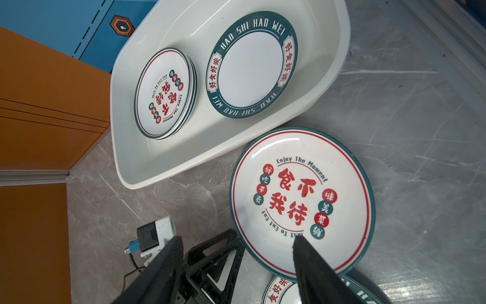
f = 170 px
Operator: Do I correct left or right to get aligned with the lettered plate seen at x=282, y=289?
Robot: right
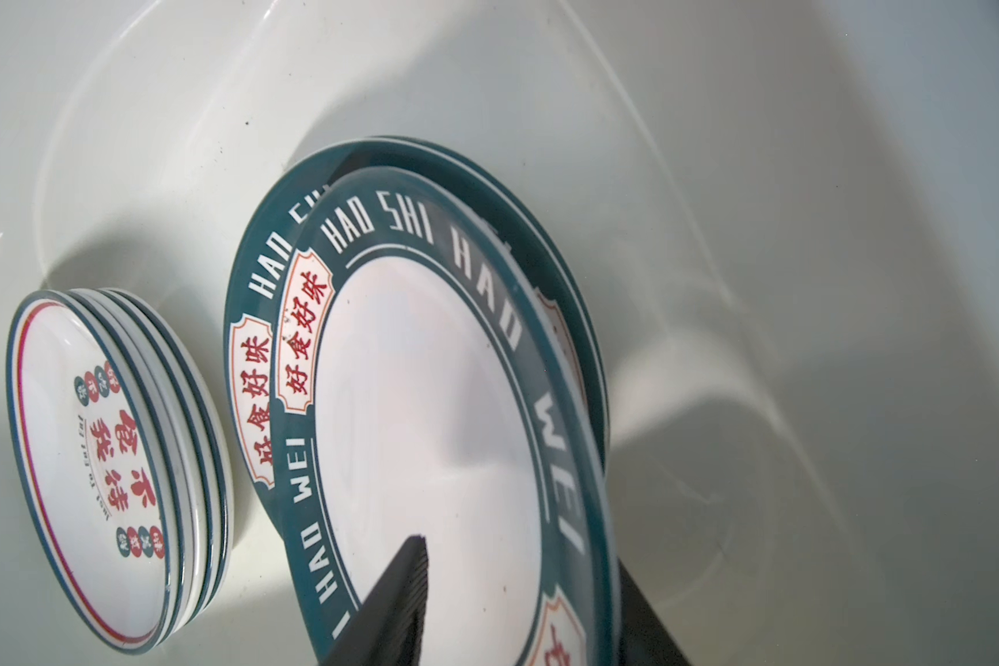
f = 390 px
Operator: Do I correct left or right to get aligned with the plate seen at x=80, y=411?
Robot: left
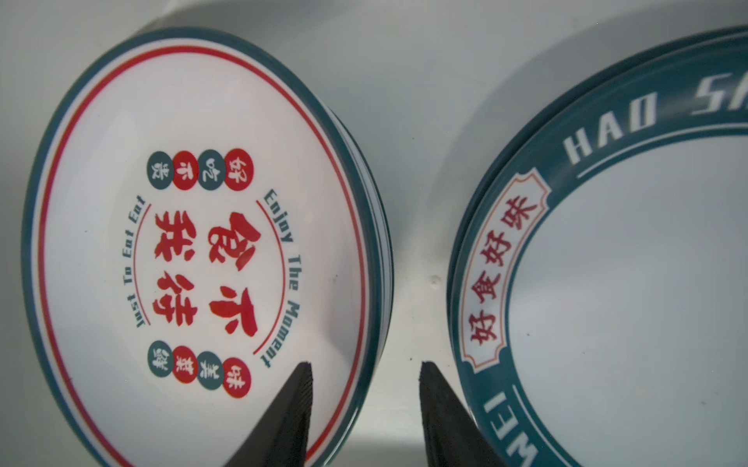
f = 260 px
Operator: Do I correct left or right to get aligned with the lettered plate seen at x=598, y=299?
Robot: right
